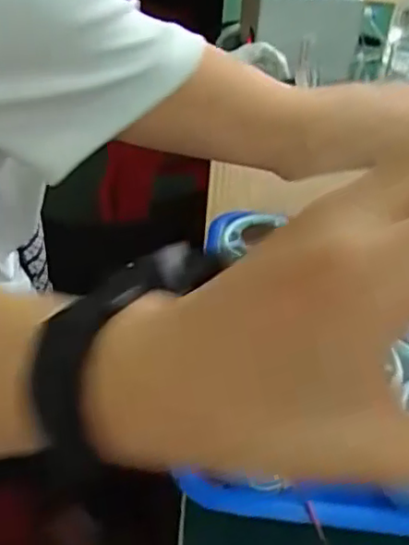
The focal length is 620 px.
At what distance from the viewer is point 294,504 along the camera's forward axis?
1.061ft

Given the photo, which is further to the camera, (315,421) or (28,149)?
(28,149)

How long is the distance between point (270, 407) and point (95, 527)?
0.844 metres

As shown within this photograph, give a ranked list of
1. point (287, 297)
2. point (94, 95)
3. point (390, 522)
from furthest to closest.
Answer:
point (94, 95)
point (390, 522)
point (287, 297)

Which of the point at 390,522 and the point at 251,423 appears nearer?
the point at 251,423

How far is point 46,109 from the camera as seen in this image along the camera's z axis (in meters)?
0.358

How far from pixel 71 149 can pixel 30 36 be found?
7.7 centimetres

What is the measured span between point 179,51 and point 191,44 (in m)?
0.015

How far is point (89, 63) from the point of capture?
34.4 centimetres

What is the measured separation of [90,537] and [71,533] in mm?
26

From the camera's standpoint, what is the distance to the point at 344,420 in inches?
6.35

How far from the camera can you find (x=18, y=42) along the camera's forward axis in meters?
0.327

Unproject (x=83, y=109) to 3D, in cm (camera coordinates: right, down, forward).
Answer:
(-7.3, -9.8, 36.4)

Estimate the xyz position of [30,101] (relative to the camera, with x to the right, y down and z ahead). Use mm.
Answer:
(-101, -100, 353)

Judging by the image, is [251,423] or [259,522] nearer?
[251,423]

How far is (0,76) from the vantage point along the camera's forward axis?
339 millimetres

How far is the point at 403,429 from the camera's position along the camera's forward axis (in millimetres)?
162

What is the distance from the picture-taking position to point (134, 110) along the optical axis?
0.371 metres

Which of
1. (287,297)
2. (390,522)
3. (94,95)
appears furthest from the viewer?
(94,95)

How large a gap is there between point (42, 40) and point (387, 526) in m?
0.305

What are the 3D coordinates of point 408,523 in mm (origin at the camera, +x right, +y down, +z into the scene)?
(98, 120, 320)

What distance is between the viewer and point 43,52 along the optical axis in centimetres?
33.4

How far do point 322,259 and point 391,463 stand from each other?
0.060 meters
